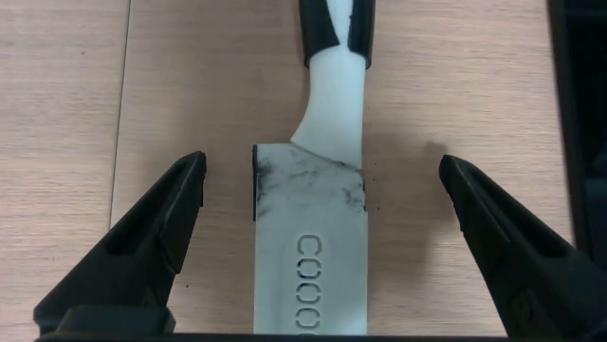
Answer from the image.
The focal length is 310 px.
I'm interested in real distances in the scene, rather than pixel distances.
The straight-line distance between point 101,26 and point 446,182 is 17.9 centimeters.
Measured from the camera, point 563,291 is 6.7 centimeters away.
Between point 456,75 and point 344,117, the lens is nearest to point 344,117.
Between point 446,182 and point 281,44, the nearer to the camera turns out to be point 446,182.
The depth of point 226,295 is 13.3 centimeters.
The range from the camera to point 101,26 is 15.4 centimeters.
